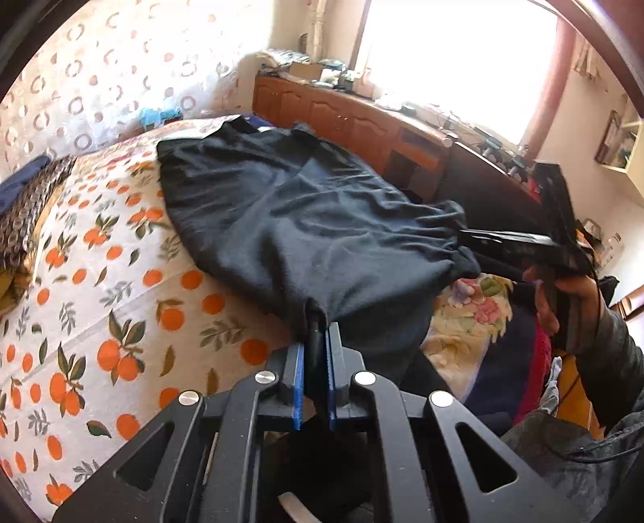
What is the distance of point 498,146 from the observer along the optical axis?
0.940 metres

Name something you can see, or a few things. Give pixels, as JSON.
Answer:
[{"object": "orange-print sheet", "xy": [100, 301]}, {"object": "black garment", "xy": [314, 225]}]

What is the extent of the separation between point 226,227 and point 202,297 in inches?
2.81

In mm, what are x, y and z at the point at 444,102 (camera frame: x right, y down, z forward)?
(851, -1106, 1193)

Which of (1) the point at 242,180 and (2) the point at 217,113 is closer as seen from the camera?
(1) the point at 242,180

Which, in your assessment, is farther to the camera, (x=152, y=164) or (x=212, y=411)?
(x=152, y=164)

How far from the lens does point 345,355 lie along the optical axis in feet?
0.315

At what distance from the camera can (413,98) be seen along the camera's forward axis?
1.266 metres

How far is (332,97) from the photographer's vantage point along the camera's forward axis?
1.307 m

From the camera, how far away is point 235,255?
0.621ft

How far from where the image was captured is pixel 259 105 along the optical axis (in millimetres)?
1797

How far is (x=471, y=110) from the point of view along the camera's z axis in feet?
3.598

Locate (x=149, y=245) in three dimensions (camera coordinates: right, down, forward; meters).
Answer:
(-0.170, -0.025, 0.212)

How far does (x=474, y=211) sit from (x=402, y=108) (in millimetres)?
1034

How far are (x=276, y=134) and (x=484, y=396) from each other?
0.615 m

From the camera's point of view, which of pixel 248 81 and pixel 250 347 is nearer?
pixel 250 347

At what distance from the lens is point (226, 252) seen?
0.191 metres

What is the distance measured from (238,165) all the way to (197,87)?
1.901 meters
